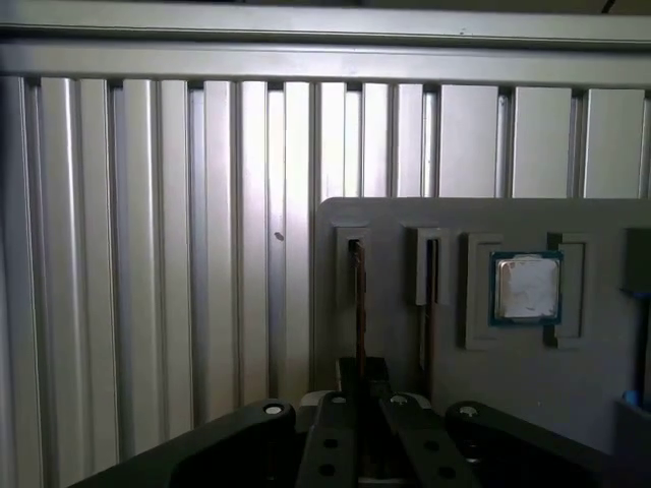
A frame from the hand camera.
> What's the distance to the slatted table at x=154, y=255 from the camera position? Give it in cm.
Roughly 20.4 cm
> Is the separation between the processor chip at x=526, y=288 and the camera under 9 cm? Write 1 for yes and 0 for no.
0
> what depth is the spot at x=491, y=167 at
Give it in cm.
Roughly 20.8 cm
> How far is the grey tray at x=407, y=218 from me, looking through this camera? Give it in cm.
Roughly 20.1 cm
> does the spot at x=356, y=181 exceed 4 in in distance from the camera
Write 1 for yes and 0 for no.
1
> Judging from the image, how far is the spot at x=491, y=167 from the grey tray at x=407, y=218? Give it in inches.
Roughly 2.1 in
